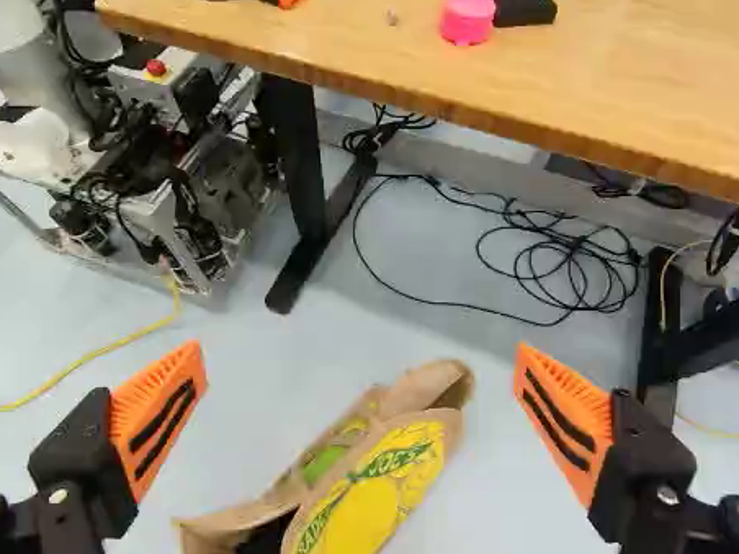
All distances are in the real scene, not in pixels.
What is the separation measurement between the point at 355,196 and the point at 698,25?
874 millimetres

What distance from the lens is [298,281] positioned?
3.308 feet

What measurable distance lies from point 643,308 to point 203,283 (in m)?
1.086

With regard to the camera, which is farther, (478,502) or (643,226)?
(643,226)

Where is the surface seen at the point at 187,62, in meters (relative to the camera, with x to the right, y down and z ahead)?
(-0.310, -0.364, 0.646)

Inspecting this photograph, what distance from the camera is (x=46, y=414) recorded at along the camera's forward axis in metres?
0.855

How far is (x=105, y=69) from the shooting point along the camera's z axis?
649 mm

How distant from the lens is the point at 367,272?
42.10 inches

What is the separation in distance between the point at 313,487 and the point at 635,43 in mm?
655

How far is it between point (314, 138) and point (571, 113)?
54.8 cm

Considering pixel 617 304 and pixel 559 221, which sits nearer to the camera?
pixel 617 304

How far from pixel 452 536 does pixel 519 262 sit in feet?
2.242

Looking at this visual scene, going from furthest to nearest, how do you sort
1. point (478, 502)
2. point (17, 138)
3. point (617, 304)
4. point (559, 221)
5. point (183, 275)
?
point (559, 221), point (617, 304), point (183, 275), point (478, 502), point (17, 138)

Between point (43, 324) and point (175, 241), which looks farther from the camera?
point (43, 324)

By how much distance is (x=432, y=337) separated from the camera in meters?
0.975

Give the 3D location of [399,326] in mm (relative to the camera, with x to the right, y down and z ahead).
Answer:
(75, 124, 989)

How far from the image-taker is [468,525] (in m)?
0.778

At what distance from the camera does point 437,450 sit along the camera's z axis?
0.724 metres

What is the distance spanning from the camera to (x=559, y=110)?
321mm

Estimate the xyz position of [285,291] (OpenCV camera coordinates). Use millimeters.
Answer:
(-216, 38, 994)

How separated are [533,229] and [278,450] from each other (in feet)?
2.942

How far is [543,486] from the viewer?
815 millimetres

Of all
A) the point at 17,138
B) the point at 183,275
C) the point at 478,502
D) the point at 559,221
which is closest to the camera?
the point at 17,138
